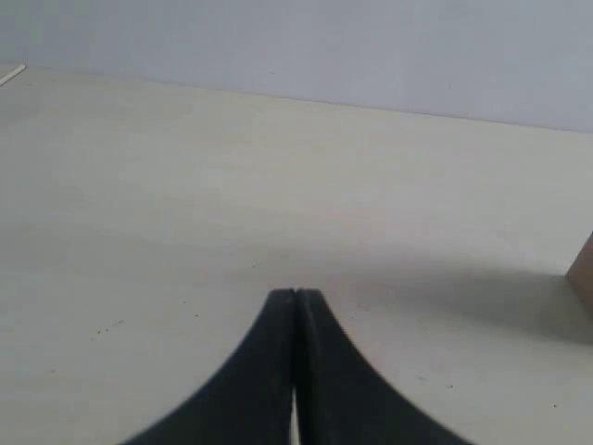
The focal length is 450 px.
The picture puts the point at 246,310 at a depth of 34.1 centimetres.
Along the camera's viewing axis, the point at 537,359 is 33.6 centimetres out.
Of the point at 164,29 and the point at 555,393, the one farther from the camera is the point at 164,29.
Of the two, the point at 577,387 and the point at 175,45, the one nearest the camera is the point at 577,387.
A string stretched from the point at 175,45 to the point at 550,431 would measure 59.1 centimetres.
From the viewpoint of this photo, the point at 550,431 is 29.1 centimetres away.
